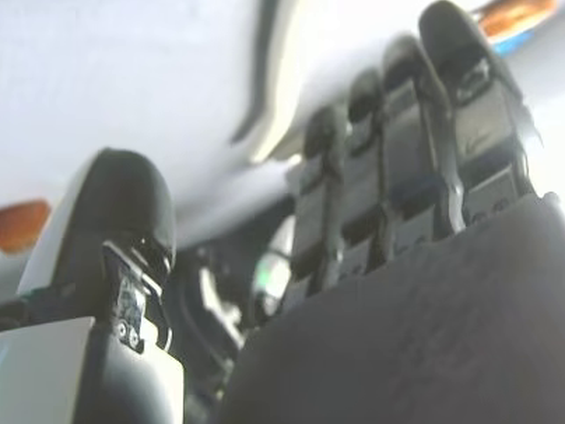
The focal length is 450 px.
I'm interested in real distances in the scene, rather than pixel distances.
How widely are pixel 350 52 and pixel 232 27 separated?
0.112 meters

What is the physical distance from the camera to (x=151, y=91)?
0.266 meters

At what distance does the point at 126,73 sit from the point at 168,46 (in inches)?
1.07

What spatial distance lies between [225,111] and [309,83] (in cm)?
6.7

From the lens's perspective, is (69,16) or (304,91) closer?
(69,16)

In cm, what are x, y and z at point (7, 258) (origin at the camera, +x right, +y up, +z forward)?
(-27.3, -4.5, 48.3)

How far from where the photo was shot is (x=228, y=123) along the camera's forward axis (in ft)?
1.181

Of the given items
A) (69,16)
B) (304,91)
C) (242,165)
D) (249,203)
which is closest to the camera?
(69,16)

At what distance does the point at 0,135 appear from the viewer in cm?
25.1

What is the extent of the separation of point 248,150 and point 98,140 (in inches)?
6.90

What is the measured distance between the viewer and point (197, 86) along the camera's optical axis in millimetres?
281

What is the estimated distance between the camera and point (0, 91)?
0.701 ft

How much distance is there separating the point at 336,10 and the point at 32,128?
17.9 cm

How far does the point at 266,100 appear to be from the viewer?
345mm

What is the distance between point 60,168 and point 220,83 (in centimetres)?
12.5

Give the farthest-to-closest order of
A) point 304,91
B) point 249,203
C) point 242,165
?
point 249,203
point 242,165
point 304,91

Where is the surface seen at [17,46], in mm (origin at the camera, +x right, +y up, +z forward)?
(-107, 67, 190)

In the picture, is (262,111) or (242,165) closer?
(262,111)

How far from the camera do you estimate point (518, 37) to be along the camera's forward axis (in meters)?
0.415

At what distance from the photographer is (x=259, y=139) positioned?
38.9 cm

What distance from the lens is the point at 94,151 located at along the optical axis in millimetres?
314

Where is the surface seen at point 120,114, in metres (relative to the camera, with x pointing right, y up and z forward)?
(-0.096, 0.059, 0.279)
